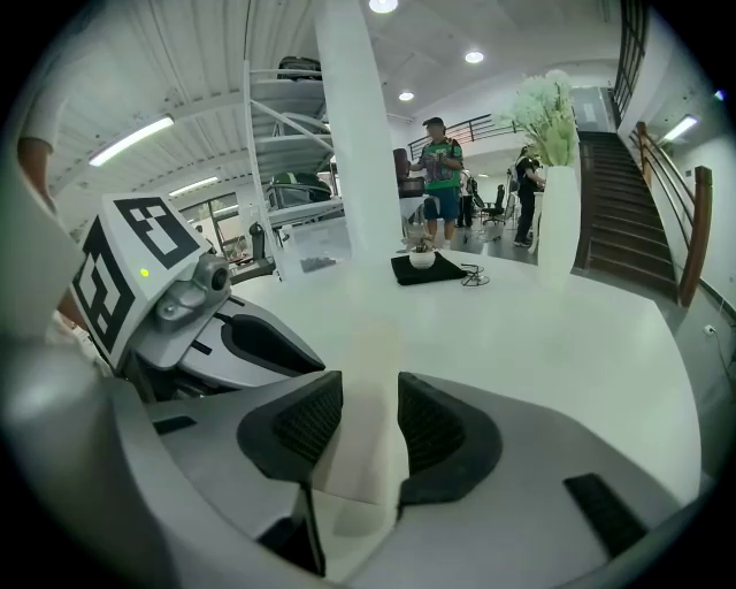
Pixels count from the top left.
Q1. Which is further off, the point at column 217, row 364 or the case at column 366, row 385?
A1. The case at column 366, row 385.

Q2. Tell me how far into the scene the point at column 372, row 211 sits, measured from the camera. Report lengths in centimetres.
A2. About 88.3 cm.

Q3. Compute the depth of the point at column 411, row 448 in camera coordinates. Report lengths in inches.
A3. About 3.0 in.

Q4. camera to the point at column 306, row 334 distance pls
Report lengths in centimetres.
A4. About 25.6 cm.

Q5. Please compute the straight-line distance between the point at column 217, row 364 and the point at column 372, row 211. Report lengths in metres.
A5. About 0.931 m.

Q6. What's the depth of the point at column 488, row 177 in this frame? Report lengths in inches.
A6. About 169.3 in.

